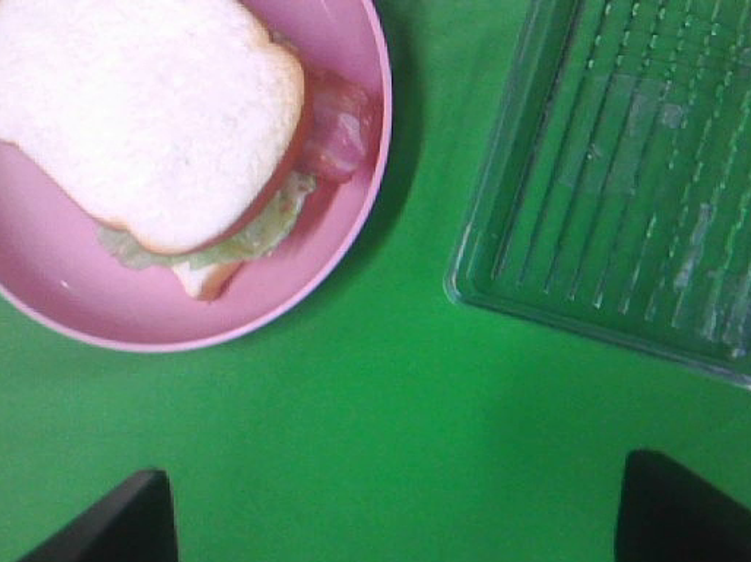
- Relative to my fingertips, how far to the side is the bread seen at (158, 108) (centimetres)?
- 8.3 centimeters left, roughly.
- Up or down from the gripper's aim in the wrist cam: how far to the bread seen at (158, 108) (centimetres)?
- Offset is 4.9 centimeters up.
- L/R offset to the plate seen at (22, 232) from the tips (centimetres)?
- About 16.0 centimeters left, I think.
